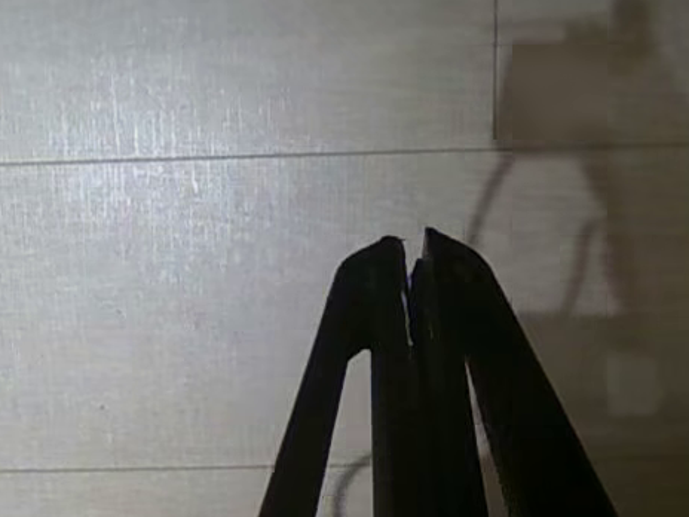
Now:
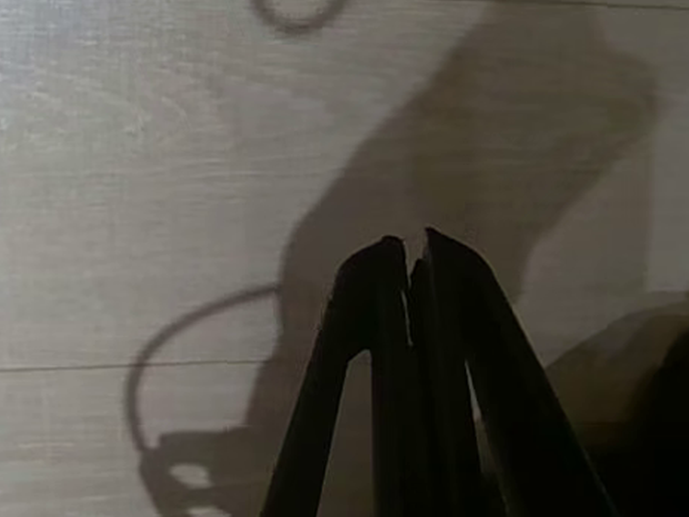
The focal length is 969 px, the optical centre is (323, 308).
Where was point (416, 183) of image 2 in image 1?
[587, 297]
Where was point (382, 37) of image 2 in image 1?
[547, 181]
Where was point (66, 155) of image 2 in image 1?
[313, 282]
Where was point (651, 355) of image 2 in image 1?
out of view
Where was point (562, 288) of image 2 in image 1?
out of view
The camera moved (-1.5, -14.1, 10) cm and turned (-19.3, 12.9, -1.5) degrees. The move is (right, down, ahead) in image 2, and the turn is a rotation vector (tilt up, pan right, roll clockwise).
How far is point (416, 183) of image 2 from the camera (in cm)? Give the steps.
Same point in image 1: (587, 297)
Lens distortion: small
Corrected for the turn = (587, 297) rotated by (19.3, -12.9, 1.5) degrees = (374, -34)
Shift in y = -34 − 183 = -217 px
Pixels from centre = -34 − 308 = -342 px
Depth = (focal length × move down − pixels from centre × move ahead) / shift = (969 × (-14.1) − (-342) × 10) / (-217) = (-13662.9 − (-3420)) / (-217) = -10242.9 / (-217) = 47.2 cm
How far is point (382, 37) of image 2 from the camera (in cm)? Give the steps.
Same point in image 1: (547, 181)
Lens distortion: small
Corrected for the turn = (547, 181) rotated by (19.3, -12.9, 1.5) degrees = (343, -169)
Shift in y = -169 − 37 = -206 px
Pixels from centre = -169 − 308 = -477 px
Depth = (focal length × move down − pixels from centre × move ahead) / shift = (969 × (-14.1) − (-477) × 10) / (-206) = (-13662.9 − (-4770)) / (-206) = -8892.9 / (-206) = 43.2 cm
